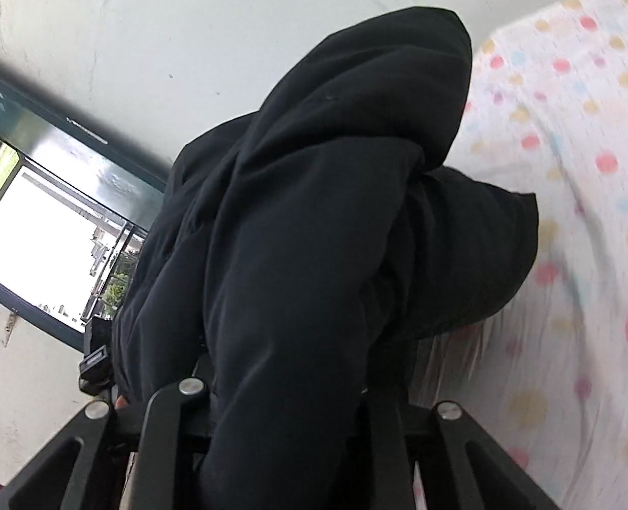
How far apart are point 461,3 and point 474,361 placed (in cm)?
52.5

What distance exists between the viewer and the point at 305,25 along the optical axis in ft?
1.576

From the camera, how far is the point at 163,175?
1053 millimetres

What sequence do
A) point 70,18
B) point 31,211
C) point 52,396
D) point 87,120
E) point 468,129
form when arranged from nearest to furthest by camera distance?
point 468,129 → point 70,18 → point 87,120 → point 52,396 → point 31,211

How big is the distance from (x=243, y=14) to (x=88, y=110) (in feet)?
2.485

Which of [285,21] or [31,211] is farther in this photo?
[31,211]

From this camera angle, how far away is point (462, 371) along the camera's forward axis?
6.61 inches

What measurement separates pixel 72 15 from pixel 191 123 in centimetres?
51.9

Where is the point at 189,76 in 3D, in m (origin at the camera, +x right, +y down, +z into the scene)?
(-0.300, -0.446, 0.646)

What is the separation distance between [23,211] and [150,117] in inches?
79.57

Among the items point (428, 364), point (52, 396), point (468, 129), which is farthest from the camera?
point (52, 396)

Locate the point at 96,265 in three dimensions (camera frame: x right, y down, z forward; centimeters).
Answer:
(-169.8, 10.3, 204.2)

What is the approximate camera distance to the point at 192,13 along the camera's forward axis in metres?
0.481

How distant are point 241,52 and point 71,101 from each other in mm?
777

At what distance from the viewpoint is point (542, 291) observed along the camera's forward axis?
16.2cm

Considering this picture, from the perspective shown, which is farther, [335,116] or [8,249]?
[8,249]

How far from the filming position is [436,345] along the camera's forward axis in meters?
0.191

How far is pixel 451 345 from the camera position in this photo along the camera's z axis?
0.603 ft

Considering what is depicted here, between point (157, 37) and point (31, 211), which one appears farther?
point (31, 211)

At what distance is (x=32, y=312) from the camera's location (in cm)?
140.6

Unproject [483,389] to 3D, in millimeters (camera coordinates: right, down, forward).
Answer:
(101, 79, 152)

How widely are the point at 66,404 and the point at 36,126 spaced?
1683 mm

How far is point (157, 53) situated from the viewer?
0.586m
